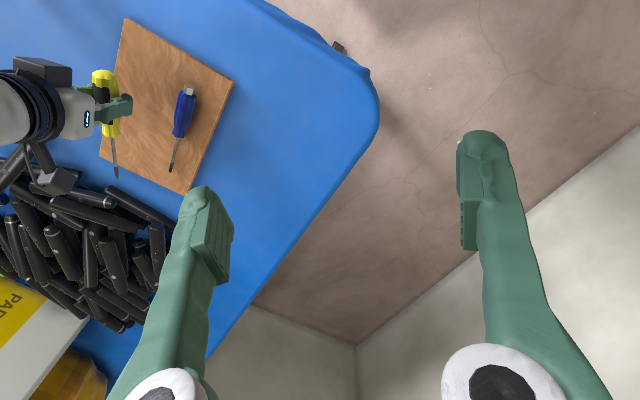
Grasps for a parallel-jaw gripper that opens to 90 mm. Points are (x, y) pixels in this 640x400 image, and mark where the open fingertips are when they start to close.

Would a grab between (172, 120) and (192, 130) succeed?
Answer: Yes

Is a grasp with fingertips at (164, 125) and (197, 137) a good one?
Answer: Yes

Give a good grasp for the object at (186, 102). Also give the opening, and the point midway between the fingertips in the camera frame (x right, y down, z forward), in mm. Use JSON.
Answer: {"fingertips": [[168, 126], [192, 137]], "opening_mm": 42, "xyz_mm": [-240, -118, 528]}

